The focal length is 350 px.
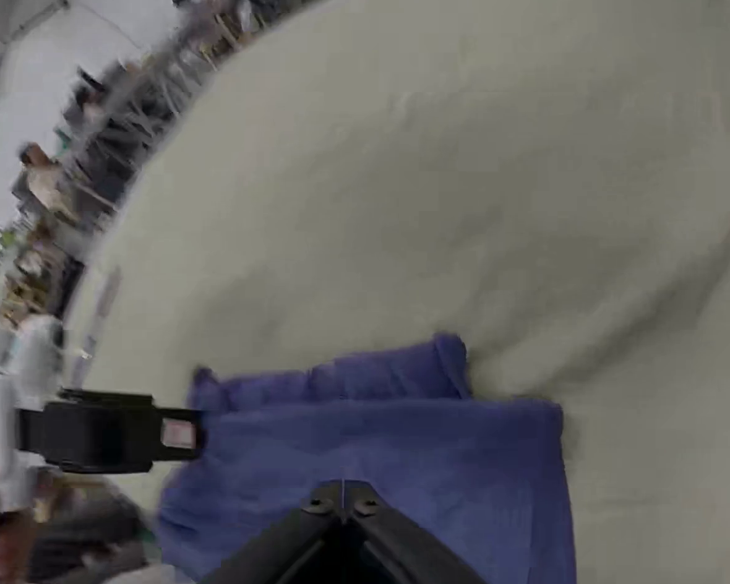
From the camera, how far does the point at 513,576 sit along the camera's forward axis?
125 millimetres

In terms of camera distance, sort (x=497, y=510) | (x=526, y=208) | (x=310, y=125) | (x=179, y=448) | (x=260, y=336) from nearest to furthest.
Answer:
(x=497, y=510), (x=179, y=448), (x=526, y=208), (x=260, y=336), (x=310, y=125)

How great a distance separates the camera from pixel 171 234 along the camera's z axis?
51.5 centimetres

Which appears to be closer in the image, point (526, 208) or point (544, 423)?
point (544, 423)

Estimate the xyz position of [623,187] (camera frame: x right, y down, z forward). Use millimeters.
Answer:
(179, -77, 197)

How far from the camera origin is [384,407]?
0.601 ft

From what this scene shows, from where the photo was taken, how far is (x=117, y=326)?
19.22 inches

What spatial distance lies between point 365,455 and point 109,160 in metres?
2.759

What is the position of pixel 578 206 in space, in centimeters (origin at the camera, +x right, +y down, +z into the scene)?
(14.5, -6.1, 20.9)

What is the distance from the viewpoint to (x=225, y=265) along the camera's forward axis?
0.380 meters

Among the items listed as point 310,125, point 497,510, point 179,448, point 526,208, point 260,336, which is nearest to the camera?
point 497,510

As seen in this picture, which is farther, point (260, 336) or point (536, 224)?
point (260, 336)

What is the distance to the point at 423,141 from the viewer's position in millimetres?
314

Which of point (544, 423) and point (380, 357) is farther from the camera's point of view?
point (380, 357)

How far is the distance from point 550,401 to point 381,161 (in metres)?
0.259

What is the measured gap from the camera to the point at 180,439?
0.182m

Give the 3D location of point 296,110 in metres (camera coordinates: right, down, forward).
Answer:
(-0.101, -0.281, 0.492)

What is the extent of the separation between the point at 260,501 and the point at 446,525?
0.122m

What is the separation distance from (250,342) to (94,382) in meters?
0.395

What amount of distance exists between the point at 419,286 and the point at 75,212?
2.885m

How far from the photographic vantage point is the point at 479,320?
210mm

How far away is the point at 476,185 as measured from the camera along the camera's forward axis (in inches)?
10.22

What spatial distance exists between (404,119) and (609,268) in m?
0.254
